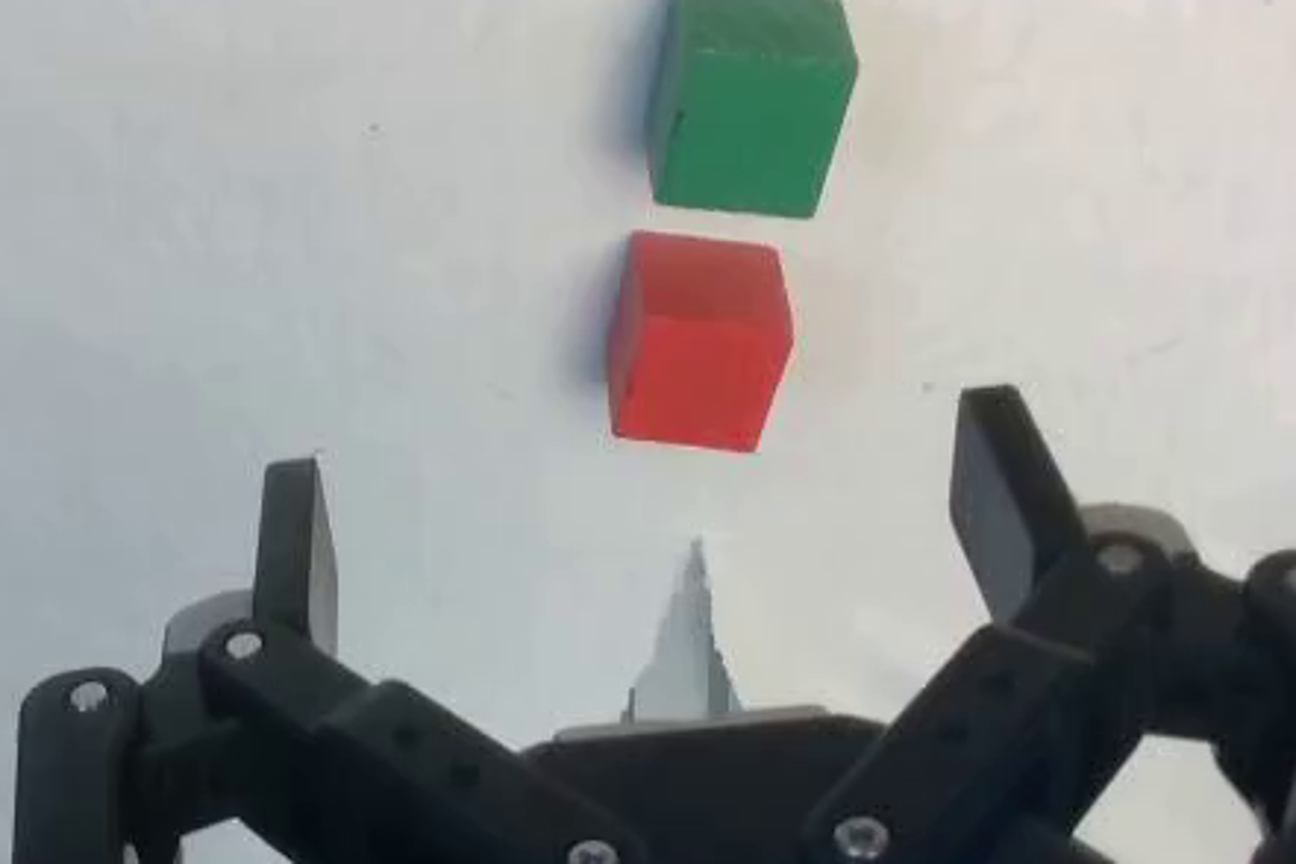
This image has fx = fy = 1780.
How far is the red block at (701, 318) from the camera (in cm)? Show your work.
True size ~ 6.6 cm
Opposite edges: (687, 444), (711, 240)
Size in the image = sqrt((711 - 687)**2 + (444 - 240)**2) = 205 px
Distance = focal length * true size / size in the image = 1780 * 6.6 / 205 = 57.3 cm
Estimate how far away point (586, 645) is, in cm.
73.3
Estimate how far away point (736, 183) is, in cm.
52.5
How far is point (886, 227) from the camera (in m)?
0.59
